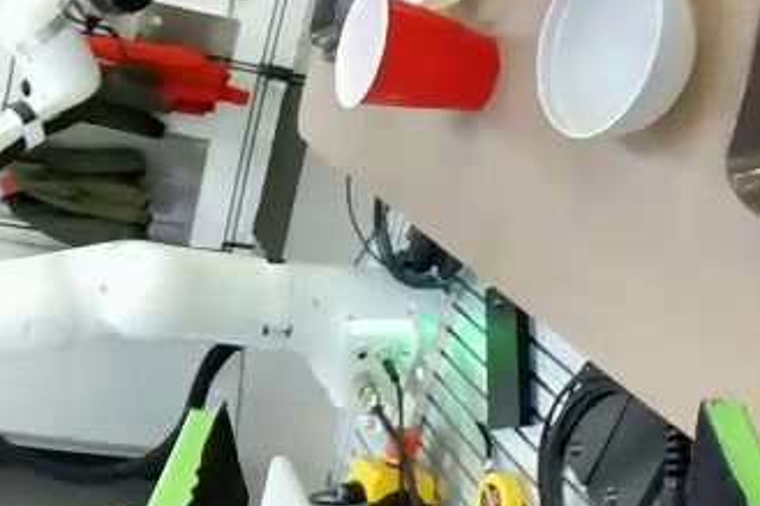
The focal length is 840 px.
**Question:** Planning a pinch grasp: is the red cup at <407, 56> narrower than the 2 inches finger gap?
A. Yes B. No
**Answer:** B

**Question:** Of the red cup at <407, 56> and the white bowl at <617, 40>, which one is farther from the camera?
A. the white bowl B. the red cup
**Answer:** B

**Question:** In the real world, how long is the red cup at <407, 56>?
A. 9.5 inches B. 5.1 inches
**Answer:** B

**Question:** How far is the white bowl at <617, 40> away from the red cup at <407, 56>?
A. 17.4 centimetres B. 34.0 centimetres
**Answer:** A

